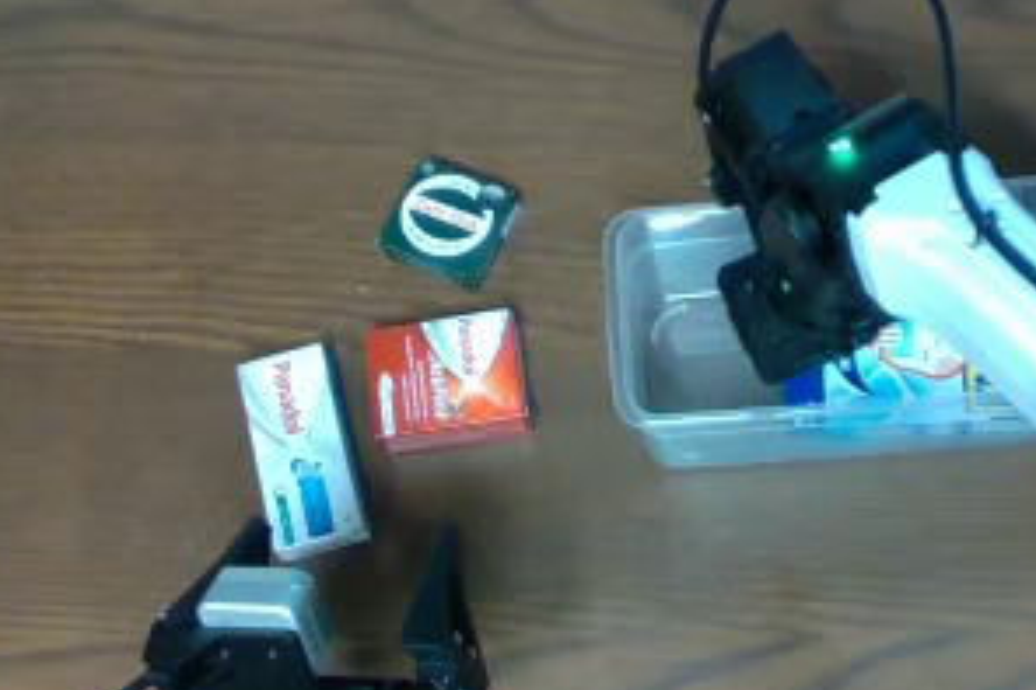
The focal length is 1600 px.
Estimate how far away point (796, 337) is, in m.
0.86
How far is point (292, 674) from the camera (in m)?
0.69
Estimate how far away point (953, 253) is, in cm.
62.8
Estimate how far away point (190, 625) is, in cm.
70.7
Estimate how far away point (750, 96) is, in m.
0.75
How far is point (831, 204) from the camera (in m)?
0.67
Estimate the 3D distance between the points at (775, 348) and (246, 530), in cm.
28.6
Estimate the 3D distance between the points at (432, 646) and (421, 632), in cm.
1.0
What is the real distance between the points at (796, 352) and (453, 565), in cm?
22.6
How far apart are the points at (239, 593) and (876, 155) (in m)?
0.36
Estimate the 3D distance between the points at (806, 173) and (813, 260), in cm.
4.1
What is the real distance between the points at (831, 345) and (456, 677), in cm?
27.8
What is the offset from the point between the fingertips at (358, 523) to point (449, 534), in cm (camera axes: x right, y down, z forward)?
4.7, 0.4, -1.9
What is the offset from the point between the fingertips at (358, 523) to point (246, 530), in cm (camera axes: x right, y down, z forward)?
-5.0, 0.3, -1.0
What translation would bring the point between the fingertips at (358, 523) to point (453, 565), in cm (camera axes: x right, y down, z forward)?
4.9, 1.8, -2.2
